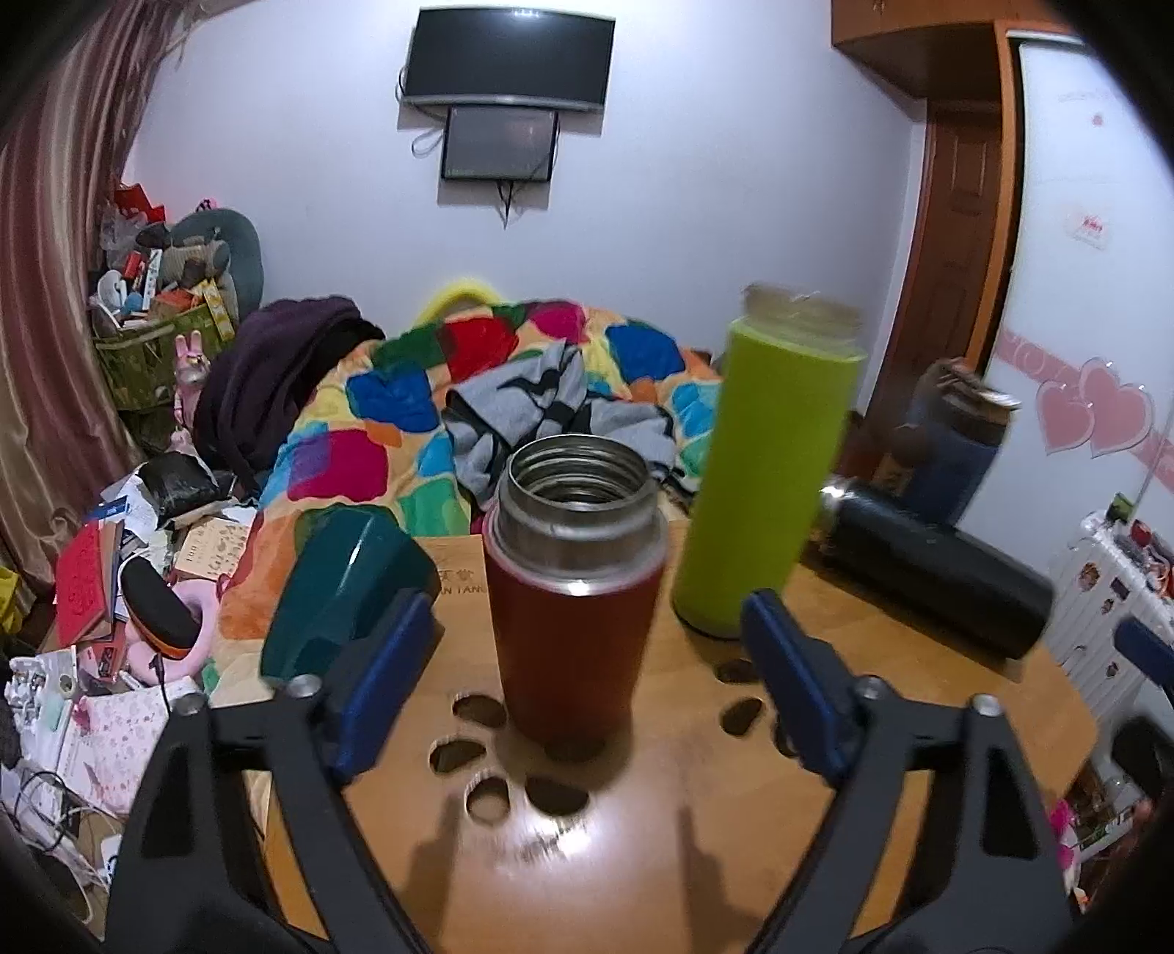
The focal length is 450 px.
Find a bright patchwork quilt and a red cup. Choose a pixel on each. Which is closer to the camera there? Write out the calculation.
Bright patchwork quilt: at (412, 412), depth ≈ 68.7 cm
Red cup: at (577, 588), depth ≈ 12.1 cm
Depths: 12.1 < 68.7
Closer: red cup
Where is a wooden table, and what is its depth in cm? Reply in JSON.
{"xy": [661, 830], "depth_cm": 14.1}
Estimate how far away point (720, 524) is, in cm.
20.8
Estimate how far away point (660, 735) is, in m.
0.183
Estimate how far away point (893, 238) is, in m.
1.796
